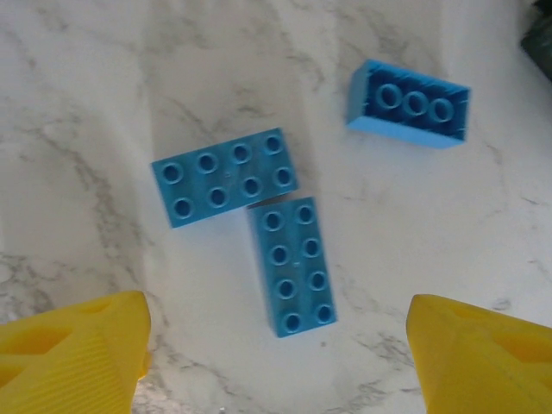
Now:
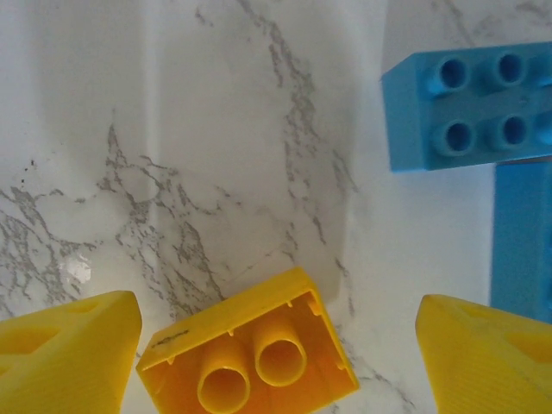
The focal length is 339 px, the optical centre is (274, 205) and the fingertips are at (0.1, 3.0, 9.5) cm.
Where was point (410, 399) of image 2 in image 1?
[222, 375]
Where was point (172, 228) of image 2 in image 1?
[27, 294]
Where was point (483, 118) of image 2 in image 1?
[199, 193]
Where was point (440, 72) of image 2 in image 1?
[163, 174]
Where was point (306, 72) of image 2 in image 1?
[103, 177]
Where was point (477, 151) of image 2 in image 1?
[202, 211]
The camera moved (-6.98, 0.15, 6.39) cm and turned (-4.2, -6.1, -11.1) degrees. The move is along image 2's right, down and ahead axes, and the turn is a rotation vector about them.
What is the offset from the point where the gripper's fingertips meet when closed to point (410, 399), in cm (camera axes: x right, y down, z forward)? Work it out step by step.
In image 1: (222, 375)
Lens distortion: small
Corrected for the turn = (222, 375) rotated by (4.2, 6.1, 11.1) degrees = (232, 334)
Disparity in x = 232 − 410 = -178 px
Pixels from centre = 232 − 274 = -42 px
Depth = (focal length × move right − pixels from centre × move ahead) / disparity = (339 × (-6.98) − (-42) × 6.39) / (-178) = (-2366.22 − (-268.38)) / (-178) = -2097.84 / (-178) = 11.8 cm
Right of the camera ≈ 4.8 cm
Down from the camera ≈ 6.9 cm
Offset = (right, down, depth) − fingertips = (4.8, 6.9, 11.8) − (0.1, 3.0, 9.5) = (4.7, 3.9, 2.3) cm
Between the fingers? no
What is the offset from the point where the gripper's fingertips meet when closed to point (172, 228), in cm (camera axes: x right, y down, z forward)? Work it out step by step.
In image 1: (27, 294)
Lens distortion: small
Corrected for the turn = (27, 294) rotated by (4.2, 6.1, 11.1) degrees = (72, 221)
Disparity in x = 72 − 172 = -100 px
Pixels from centre = 72 − 274 = -202 px
Depth = (focal length × move right − pixels from centre × move ahead) / disparity = (339 × (-6.98) − (-202) × 6.39) / (-100) = (-2366.22 − (-1290.78)) / (-100) = -1075.44 / (-100) = 10.8 cm
Right of the camera = (x − centre x) × depth / focal length = (172 − 274) × 10.8 / 339 = -3.2 cm
Down from the camera = (y − centre y) × depth / focal length = (228 − 205) × 10.8 / 339 = 0.7 cm
Offset = (right, down, depth) − fingertips = (-3.2, 0.7, 10.8) − (0.1, 3.0, 9.5) = (-3.3, -2.3, 1.3) cm
Between the fingers? no
